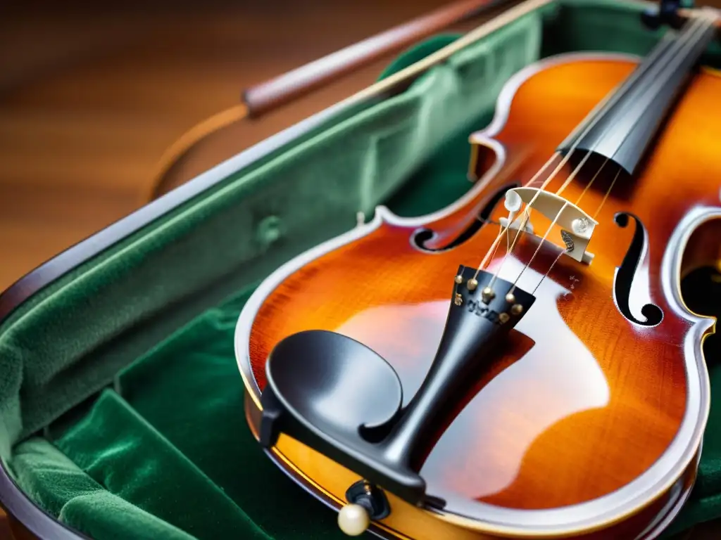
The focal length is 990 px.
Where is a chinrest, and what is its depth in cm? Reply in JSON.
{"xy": [337, 403], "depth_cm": 35.9}
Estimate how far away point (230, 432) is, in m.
0.468
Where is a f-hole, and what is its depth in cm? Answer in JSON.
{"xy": [631, 273], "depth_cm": 44.2}
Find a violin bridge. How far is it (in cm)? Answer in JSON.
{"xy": [557, 212], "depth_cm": 42.8}
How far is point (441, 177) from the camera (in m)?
0.638
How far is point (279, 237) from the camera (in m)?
0.541
